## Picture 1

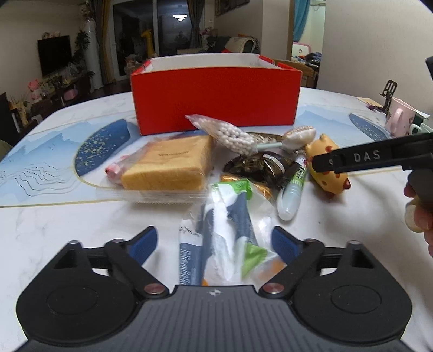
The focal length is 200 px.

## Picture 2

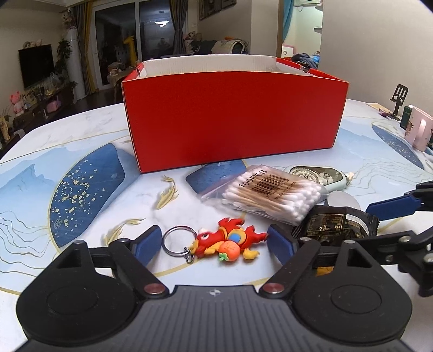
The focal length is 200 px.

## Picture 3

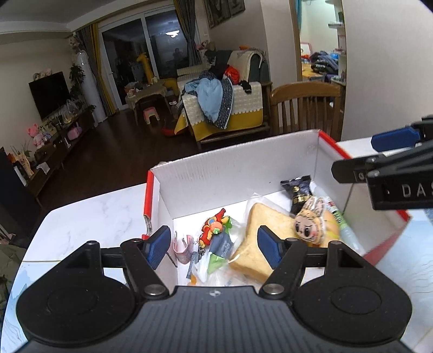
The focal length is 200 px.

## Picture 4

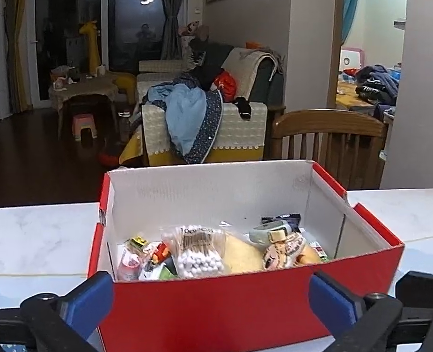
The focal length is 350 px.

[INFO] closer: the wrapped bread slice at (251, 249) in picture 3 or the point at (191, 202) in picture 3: wrapped bread slice at (251, 249) in picture 3
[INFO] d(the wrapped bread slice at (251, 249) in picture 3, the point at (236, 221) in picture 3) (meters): 0.055
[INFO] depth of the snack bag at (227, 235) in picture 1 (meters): 0.127
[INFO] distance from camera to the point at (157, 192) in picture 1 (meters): 0.194
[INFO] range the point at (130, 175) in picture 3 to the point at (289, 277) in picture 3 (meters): 2.031
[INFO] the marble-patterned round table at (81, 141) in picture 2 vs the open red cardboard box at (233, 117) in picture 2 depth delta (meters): 0.099
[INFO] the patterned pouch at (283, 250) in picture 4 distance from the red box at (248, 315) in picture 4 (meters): 0.092
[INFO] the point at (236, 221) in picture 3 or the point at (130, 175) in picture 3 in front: point at (236, 221) in picture 3
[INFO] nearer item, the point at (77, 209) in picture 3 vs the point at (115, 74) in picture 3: point at (77, 209) in picture 3
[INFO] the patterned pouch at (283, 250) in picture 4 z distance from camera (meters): 0.345
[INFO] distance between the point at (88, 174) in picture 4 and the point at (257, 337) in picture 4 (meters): 2.364
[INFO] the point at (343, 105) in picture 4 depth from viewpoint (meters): 3.190
